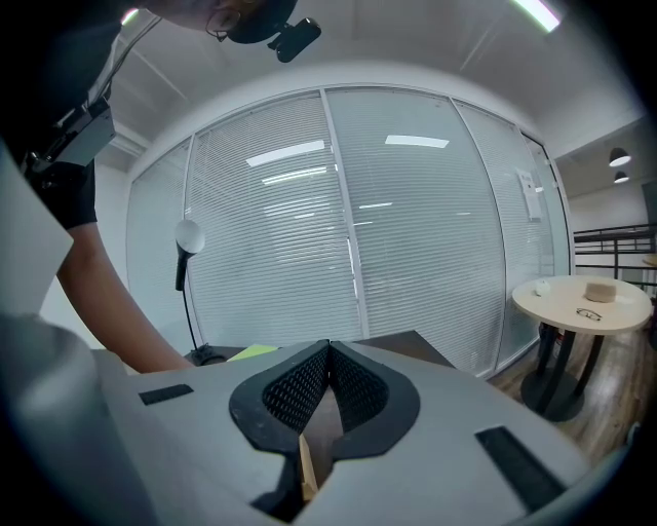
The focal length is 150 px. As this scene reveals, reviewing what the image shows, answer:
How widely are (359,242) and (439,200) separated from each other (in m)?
0.527

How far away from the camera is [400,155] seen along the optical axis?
0.725m

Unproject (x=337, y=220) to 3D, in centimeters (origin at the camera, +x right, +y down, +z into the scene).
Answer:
(2.9, -21.9, 75.0)

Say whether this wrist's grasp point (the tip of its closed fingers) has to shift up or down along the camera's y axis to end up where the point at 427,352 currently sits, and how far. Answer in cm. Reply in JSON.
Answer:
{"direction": "down", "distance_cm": 26.6}

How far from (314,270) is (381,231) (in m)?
0.383

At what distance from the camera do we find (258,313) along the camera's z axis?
77.2cm

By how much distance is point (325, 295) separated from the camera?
2.496 feet

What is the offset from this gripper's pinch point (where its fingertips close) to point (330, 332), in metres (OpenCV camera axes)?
(0.000, 0.296, 0.657)

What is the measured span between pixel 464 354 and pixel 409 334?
0.586 m

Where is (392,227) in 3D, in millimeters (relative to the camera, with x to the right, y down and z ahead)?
(307, -186, 738)

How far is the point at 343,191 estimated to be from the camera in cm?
73.9

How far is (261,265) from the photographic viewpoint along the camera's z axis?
0.766 m

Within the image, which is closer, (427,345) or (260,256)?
(427,345)

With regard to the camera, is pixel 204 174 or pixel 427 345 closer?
pixel 427 345

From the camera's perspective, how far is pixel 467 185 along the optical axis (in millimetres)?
716

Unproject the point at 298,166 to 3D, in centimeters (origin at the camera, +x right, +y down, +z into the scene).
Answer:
(-17.9, -52.8, 74.9)

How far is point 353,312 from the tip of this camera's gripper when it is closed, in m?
0.690

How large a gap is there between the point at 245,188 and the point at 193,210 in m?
0.409

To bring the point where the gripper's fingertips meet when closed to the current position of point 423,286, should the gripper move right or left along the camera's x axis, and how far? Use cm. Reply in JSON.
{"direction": "right", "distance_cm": 48.8}

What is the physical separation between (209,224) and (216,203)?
128 mm

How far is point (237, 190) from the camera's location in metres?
0.761

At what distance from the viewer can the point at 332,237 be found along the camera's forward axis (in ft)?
2.472

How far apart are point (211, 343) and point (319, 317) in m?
0.744

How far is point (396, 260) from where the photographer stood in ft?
2.432
